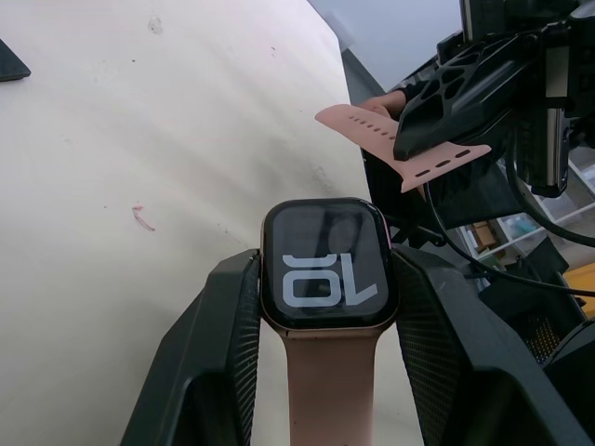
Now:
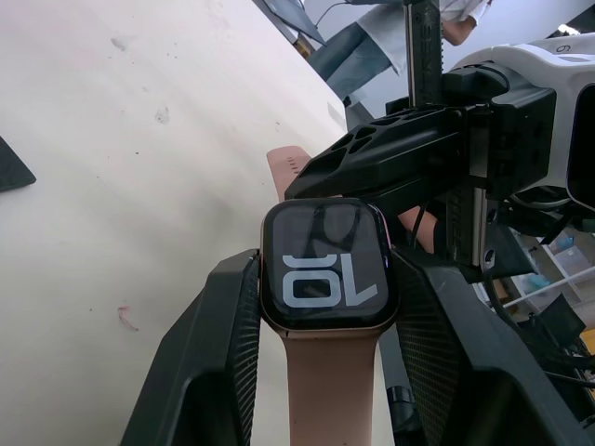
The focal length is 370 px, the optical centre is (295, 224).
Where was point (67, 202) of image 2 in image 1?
[135, 142]
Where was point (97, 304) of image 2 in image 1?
[179, 240]
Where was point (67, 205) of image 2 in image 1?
[135, 146]
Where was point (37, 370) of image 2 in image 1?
[144, 298]
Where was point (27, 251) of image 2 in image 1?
[112, 189]
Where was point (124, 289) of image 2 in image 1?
[198, 226]
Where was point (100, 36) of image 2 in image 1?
out of view
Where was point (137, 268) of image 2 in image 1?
[205, 208]
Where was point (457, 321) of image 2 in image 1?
on the gripper
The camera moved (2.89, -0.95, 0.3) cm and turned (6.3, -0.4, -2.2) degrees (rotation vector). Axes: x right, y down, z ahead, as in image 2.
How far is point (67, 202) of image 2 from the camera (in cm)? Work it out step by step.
Match in image 1: (135, 142)
Lens distortion: small
Without the rotation = (135, 142) rotated by (-6.3, 0.4, 2.2) degrees = (143, 178)
Parallax in x = 143 - 67 = 76 px
Pixels from centre = 143 - 295 = -152 px
Depth = (focal length * move right - pixels from centre * move ahead) / parallax = (370 * 2.89 - (-152) * 0.3) / 76 = (1069.3 - (-45.6)) / 76 = 1114.9 / 76 = 14.7 cm
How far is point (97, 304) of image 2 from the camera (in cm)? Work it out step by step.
Match in image 1: (179, 240)
Lens distortion: small
Without the rotation = (179, 240) rotated by (-6.3, 0.4, 2.2) degrees = (179, 277)
Parallax in x = 179 - 97 = 82 px
Pixels from centre = 179 - 295 = -116 px
Depth = (focal length * move right - pixels from centre * move ahead) / parallax = (370 * 2.89 - (-116) * 0.3) / 82 = (1069.3 - (-34.8)) / 82 = 1104.1 / 82 = 13.5 cm
